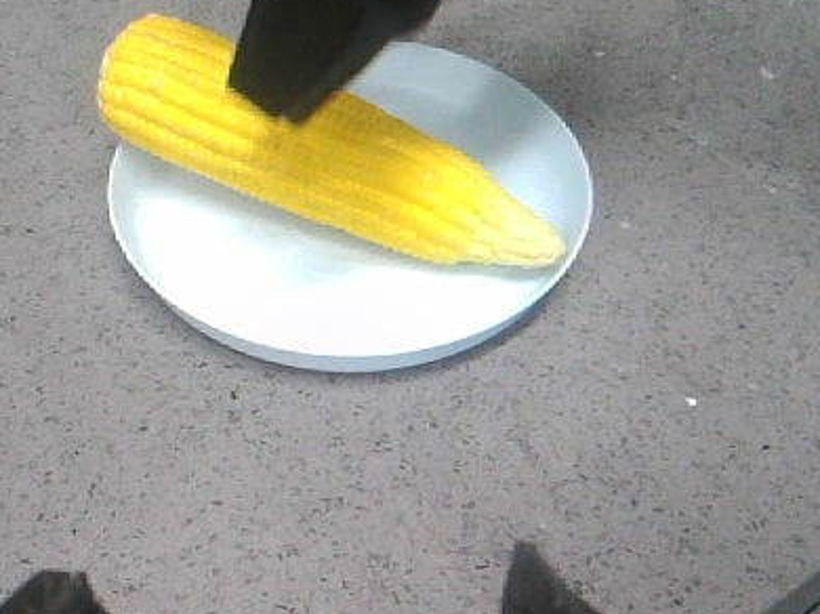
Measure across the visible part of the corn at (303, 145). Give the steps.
Physical size ≈ 18.0 cm
Edge pixels: (103, 57), (557, 258)
Size in the image = √((557 − 103)² + (258 − 57)²) = 497 px
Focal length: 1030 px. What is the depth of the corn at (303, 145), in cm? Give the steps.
Depth = focal length × physical size / size in the image = 1030 × 18.0 / 497 = 37.3 cm
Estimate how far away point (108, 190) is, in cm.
38.6
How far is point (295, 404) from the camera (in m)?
0.35
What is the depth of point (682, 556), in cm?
31.1
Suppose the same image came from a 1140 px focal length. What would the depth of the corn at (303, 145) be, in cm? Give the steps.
Depth = focal length × physical size / size in the image = 1140 × 18.0 / 497 = 41.3 cm
